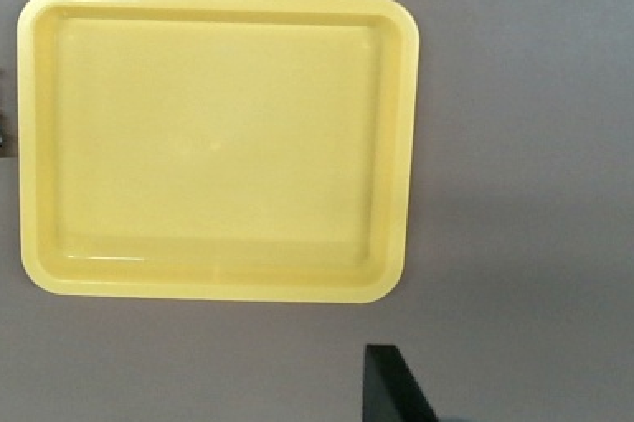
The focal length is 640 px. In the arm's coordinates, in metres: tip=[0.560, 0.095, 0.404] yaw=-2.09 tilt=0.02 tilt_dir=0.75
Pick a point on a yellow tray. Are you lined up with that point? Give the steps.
Yellow tray: pixel (215, 140)
Going straight down, the gripper lands at: (218, 144)
Offset right in the image ≈ -0.002 m
Offset up in the image ≈ 0.003 m
Image right, in the arm's axes = (cos(yaw), sin(yaw)) = (cos(-2.09), sin(-2.09)) = (-0.496, -0.868)
Image up, in the arm's axes = (-sin(yaw), cos(yaw)) = (0.868, -0.496)
Move = offset right × image right + offset up × image up = -0.002 × (-0.496, -0.868) + 0.003 × (0.868, -0.496) = (0.004, 0.000) m
Target = tip + move = (0.560, 0.095) + (0.004, 0.000) = (0.564, 0.095) m
Distance to move = √(0.004² + 0.000²) = 0.004 m
Lined up (within 0.02 m)? 0.004 < 0.02, so yes
